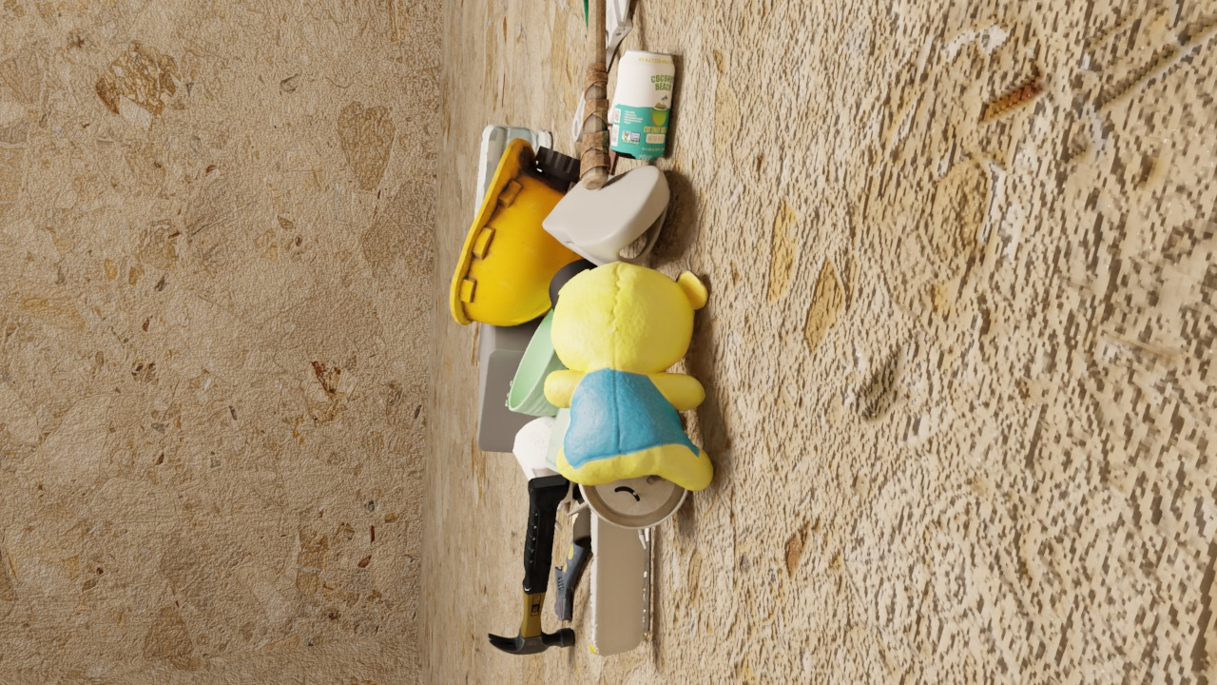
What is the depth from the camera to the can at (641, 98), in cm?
85.9
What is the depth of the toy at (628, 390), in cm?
77.5
